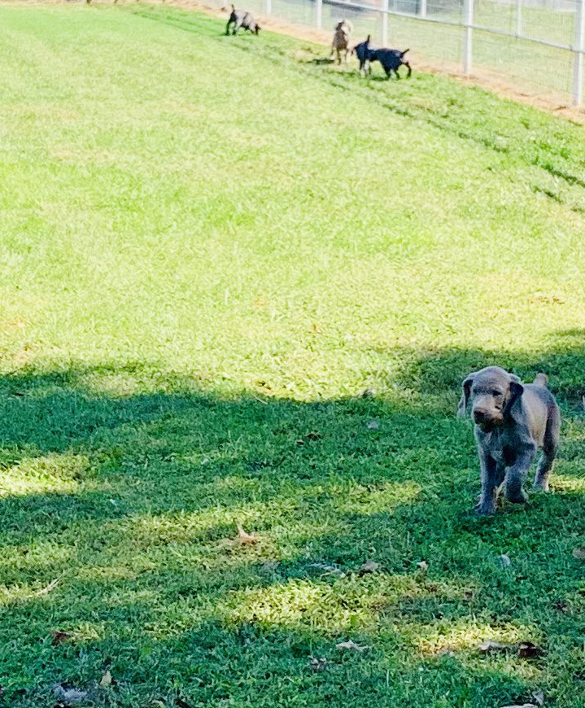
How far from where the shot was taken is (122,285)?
10385 millimetres

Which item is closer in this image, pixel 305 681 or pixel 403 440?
pixel 305 681

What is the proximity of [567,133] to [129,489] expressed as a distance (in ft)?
34.1

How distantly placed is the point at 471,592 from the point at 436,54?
20226 mm

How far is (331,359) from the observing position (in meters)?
8.70

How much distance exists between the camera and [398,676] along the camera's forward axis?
4.98 m

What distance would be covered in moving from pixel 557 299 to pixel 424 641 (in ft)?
16.2

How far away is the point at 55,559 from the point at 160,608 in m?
0.59

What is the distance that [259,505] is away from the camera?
6.55 meters

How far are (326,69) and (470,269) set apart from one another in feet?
41.8

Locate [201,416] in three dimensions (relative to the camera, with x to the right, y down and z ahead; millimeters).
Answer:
(-379, 261, 7762)

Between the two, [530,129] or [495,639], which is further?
[530,129]

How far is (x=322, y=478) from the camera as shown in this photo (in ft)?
22.5

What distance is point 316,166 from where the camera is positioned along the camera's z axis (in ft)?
48.5

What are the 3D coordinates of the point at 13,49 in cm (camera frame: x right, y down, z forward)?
(-364, -396, 2496)

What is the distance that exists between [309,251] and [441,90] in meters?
9.38

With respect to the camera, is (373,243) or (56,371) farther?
(373,243)

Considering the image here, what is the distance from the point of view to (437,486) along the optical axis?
22.0ft

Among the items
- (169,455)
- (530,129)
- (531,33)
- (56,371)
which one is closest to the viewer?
(169,455)

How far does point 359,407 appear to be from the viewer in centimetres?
786

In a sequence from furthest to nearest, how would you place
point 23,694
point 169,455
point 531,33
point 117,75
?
point 531,33 > point 117,75 > point 169,455 > point 23,694

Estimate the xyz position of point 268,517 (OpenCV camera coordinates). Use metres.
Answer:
(-0.09, 0.57, 6.42)

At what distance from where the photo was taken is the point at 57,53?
24594mm
